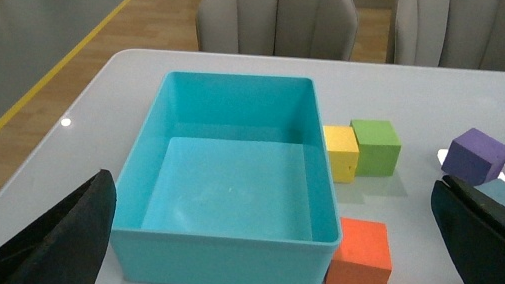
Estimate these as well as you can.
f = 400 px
what's the forward distance to the orange block at pixel (x=360, y=267) from the fingertips along the approach axis
I need it in inches.
7.5 in
Quick one: lateral offset from the jaws to the orange block at pixel (x=360, y=267), in inches?
4.8 in to the right
gripper cam: up or down to line up with the orange block at pixel (x=360, y=267)?
down
